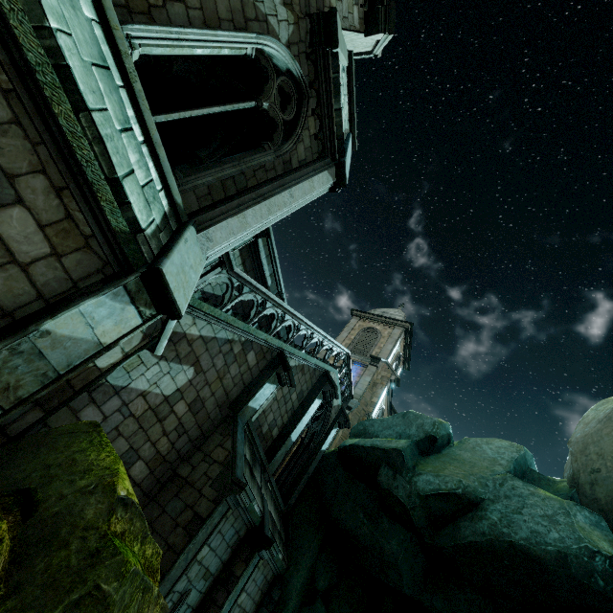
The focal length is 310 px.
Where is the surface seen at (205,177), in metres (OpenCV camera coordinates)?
(-1.80, -2.29, 5.45)

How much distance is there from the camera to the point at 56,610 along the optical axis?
208 centimetres

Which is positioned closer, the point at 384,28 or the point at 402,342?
the point at 384,28

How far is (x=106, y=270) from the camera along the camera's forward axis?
380 cm

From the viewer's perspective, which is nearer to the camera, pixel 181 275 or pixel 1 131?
pixel 1 131

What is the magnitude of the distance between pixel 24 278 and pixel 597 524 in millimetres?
12077

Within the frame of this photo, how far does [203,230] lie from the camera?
5.33 meters

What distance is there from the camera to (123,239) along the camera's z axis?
3.70 meters

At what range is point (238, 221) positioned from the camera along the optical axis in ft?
19.5

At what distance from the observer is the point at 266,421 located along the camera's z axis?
10.2 m

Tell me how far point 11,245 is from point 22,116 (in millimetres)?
1224

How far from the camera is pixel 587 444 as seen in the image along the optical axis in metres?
8.61

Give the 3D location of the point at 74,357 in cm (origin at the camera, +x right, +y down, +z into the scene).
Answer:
(-258, 57, 340)

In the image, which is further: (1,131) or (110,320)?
(110,320)

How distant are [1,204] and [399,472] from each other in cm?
1158

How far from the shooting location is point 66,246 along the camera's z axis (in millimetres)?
3398

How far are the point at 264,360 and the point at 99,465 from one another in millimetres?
6225

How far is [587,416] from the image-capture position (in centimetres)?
975

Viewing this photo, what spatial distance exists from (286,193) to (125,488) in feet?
19.9

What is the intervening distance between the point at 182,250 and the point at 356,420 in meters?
18.0

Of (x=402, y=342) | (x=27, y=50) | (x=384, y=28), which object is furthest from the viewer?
(x=402, y=342)

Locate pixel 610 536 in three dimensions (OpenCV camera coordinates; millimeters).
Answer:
(7058, 5346, 7113)

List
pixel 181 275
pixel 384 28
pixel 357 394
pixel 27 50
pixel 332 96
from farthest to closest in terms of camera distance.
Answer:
pixel 357 394 > pixel 384 28 > pixel 332 96 > pixel 181 275 > pixel 27 50
